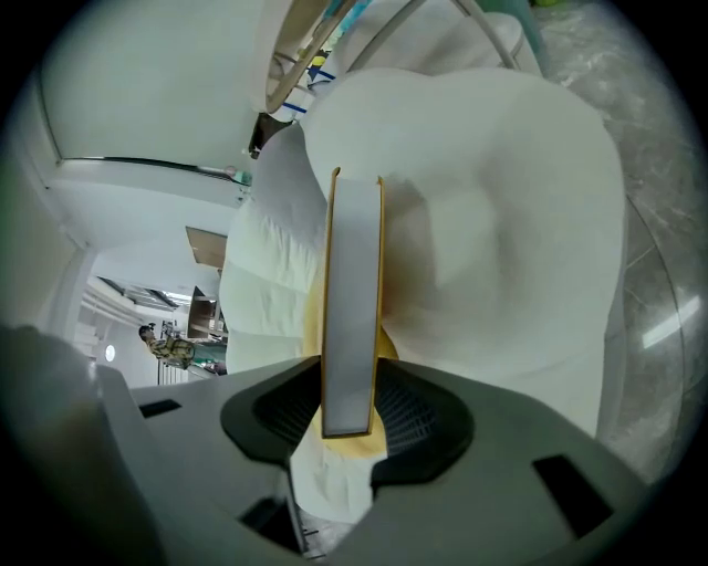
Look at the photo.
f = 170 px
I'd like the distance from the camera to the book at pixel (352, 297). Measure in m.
~0.097 metres

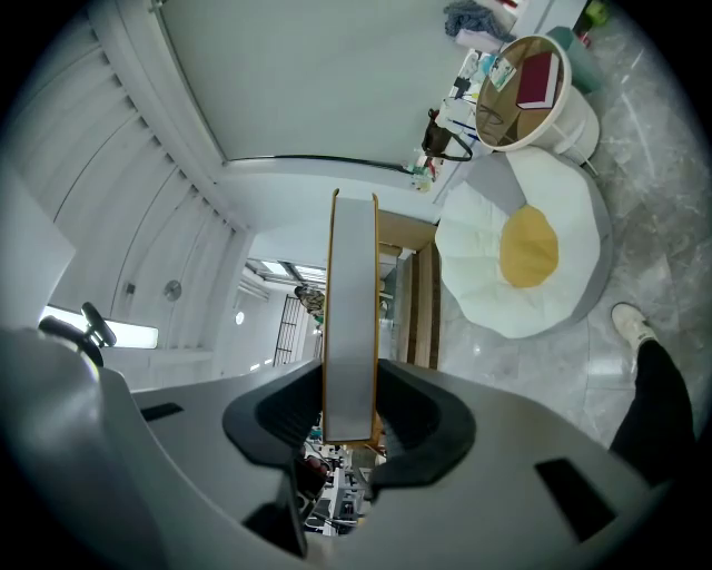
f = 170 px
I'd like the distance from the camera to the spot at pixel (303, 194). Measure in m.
~1.739 metres

